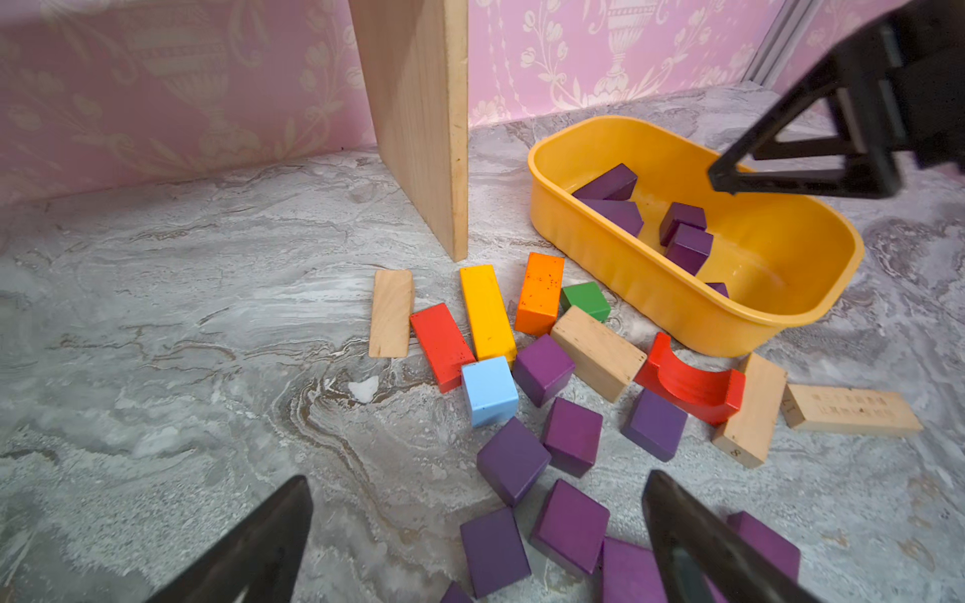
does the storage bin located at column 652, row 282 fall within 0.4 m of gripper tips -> yes
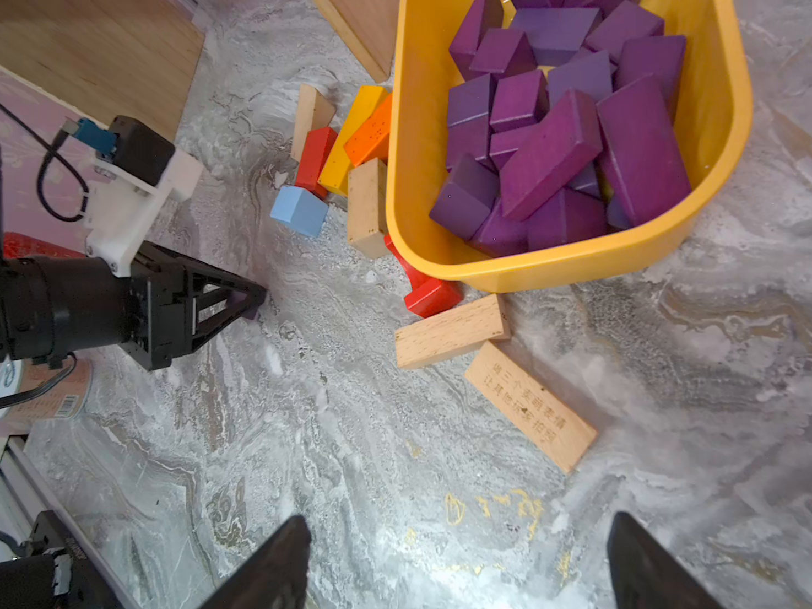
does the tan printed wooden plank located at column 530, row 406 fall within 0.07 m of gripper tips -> no
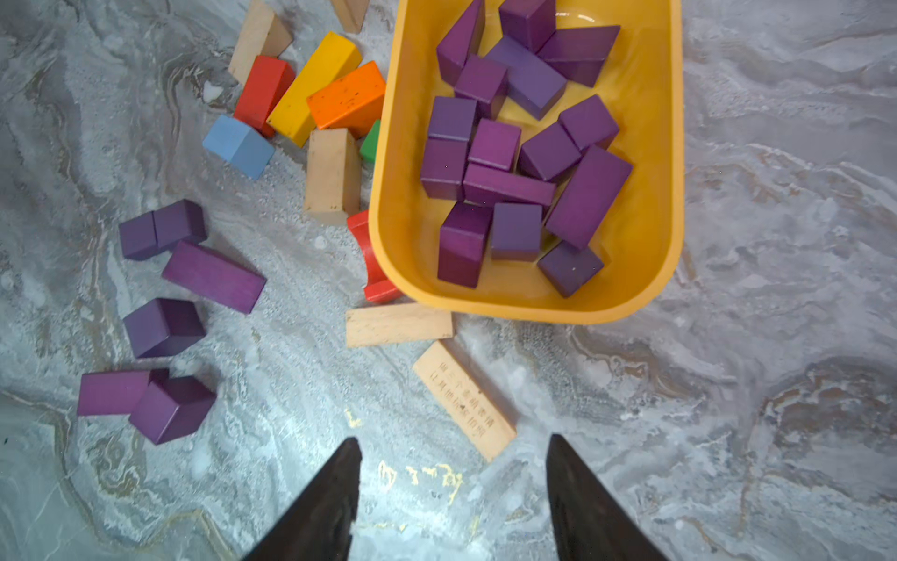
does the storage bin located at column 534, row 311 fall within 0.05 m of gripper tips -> no
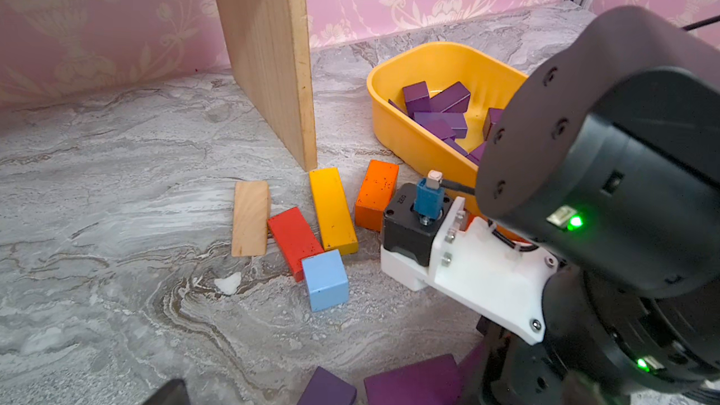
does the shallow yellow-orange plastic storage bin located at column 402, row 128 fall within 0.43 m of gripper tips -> yes
